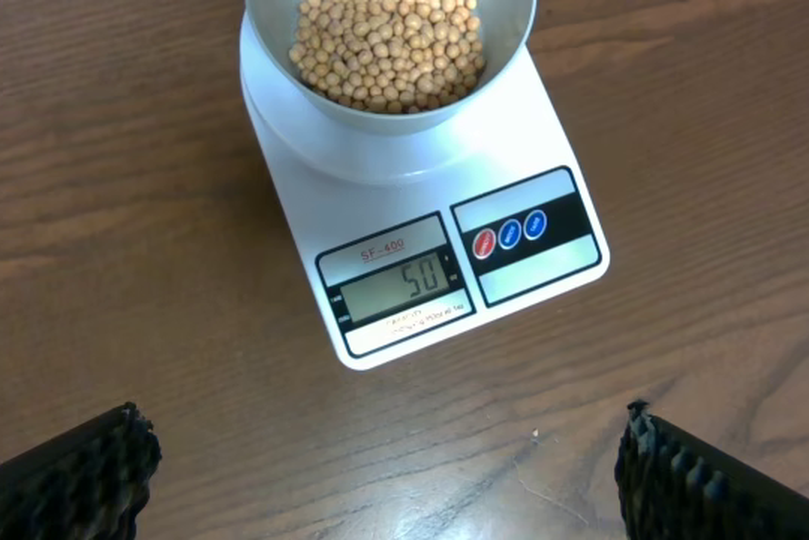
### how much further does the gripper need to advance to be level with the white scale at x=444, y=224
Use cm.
That'd be 16.7cm.

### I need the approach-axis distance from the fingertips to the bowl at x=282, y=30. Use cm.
17.4cm ahead.

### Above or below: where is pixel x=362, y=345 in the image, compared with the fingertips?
Pixel x=362, y=345 appears above the fingertips in the image.

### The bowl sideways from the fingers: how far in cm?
I'd say 4.9cm left.

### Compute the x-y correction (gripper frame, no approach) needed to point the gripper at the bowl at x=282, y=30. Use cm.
Move 4.9cm left and 7.4cm up.

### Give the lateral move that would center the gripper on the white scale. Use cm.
2.8cm right, more or less.

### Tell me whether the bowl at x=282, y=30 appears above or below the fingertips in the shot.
The bowl at x=282, y=30 appears above the fingertips in the shot.

